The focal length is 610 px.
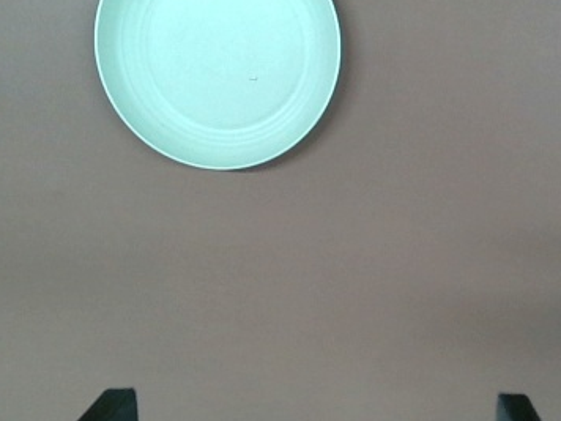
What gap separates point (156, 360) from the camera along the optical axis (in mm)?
672

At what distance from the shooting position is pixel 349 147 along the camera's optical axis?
58.8 centimetres

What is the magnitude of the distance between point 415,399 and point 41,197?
43.6cm

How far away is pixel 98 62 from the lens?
1.914 feet

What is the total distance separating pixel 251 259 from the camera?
63.0 centimetres

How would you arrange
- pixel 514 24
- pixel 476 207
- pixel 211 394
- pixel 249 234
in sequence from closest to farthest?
pixel 514 24, pixel 476 207, pixel 249 234, pixel 211 394

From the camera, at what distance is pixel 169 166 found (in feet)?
2.042

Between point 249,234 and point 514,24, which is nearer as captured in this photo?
point 514,24

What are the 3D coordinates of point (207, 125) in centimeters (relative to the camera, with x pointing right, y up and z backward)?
(-6.9, 8.3, -60.0)

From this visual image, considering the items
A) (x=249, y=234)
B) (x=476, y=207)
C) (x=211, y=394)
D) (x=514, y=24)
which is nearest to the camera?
(x=514, y=24)

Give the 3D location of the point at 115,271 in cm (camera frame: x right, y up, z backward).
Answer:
(-16.6, -6.2, -65.7)

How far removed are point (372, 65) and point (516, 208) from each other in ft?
0.648

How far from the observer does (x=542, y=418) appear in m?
0.615

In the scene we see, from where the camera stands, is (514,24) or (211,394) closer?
(514,24)

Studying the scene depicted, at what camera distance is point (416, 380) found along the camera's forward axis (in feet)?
2.065

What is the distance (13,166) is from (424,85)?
1.371 feet

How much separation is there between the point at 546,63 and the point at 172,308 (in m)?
0.445

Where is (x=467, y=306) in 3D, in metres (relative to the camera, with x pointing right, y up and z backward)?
(0.189, -0.097, -0.603)

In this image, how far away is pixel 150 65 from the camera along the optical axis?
1.953 feet

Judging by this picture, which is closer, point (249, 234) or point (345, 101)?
point (345, 101)

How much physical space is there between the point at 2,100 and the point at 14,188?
0.089m

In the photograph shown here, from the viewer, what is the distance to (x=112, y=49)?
588 mm

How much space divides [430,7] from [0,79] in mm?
424
